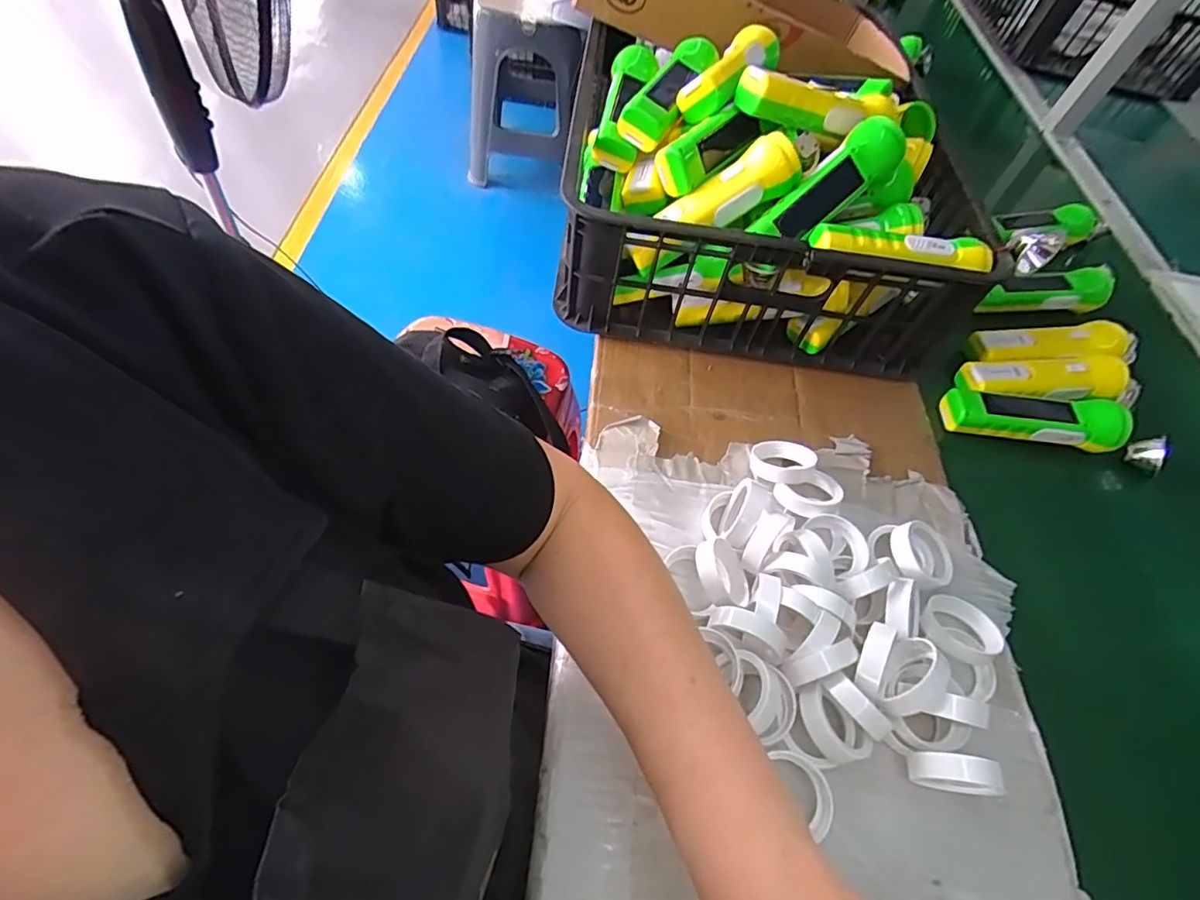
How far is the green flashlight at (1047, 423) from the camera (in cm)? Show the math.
Edge pixels: (938, 410), (1134, 427)
Physical span: about 18.7 cm
Span in pixels = sqrt((1134 - 938)^2 + (427 - 410)^2) = 197 px
Focal length: about 560 px
Depth = focal length * physical span / span in pixels = 560 * 18.7 / 197 = 53.2 cm
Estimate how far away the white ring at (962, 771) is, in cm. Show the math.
Edge pixels: (906, 766), (1003, 780)
Physical span: about 6.2 cm
Span in pixels = sqrt((1003 - 906)^2 + (780 - 766)^2) = 98 px
Depth = focal length * physical span / span in pixels = 560 * 6.2 / 98 = 35.4 cm
